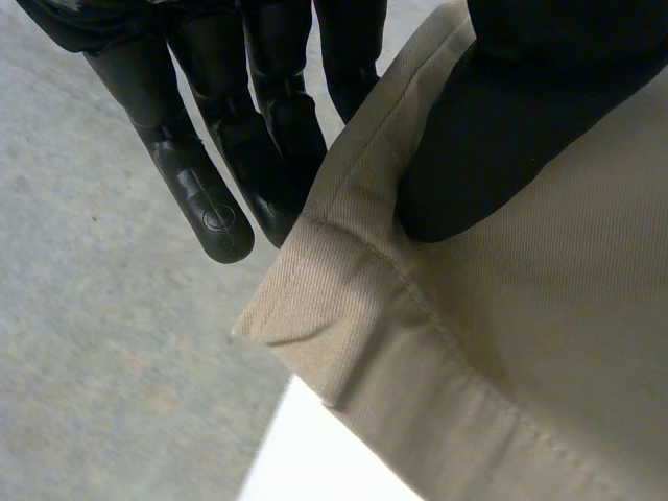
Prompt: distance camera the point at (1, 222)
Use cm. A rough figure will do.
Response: around 47cm

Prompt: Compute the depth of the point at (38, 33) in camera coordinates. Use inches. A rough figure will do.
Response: around 19in

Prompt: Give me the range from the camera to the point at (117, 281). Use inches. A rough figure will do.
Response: around 20in

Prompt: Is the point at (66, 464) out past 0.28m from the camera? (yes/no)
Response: yes

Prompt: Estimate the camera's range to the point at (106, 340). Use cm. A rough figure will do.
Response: around 50cm

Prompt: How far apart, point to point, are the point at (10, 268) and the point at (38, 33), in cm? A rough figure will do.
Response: around 29cm

